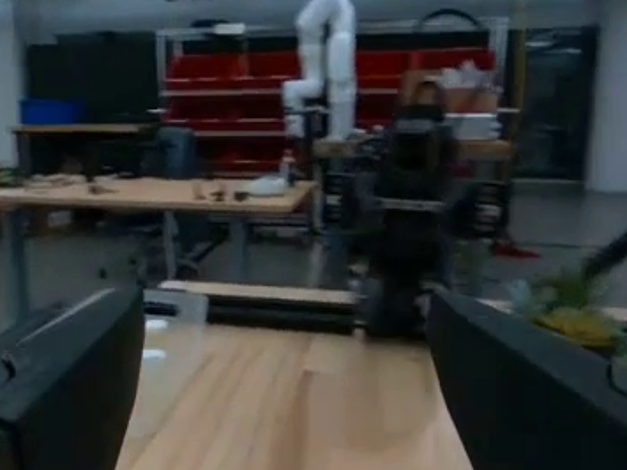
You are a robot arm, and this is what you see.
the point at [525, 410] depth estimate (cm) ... 8.2
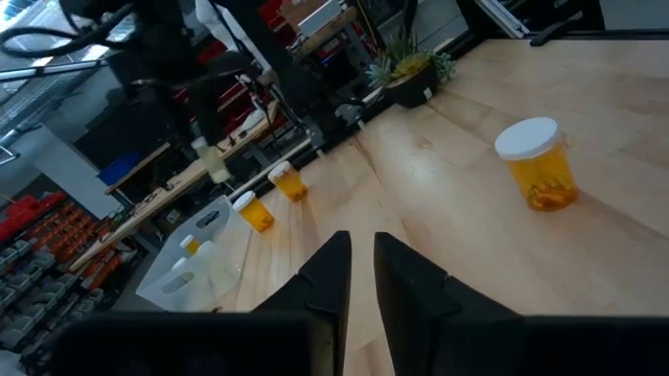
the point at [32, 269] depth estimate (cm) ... 336.9
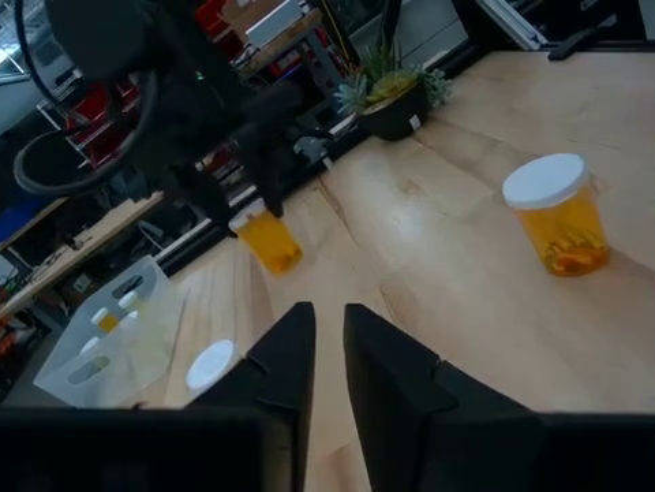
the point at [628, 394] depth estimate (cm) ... 21.7
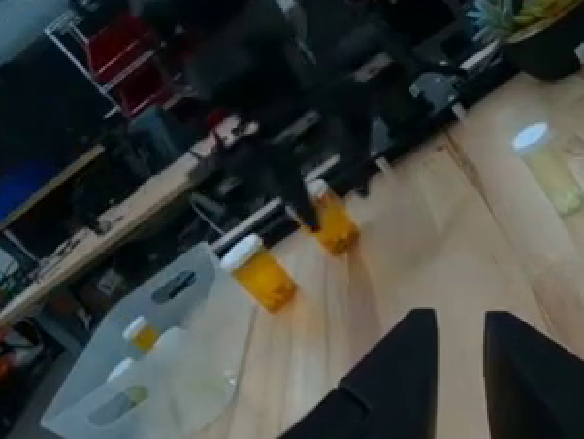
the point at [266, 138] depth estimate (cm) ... 47.4
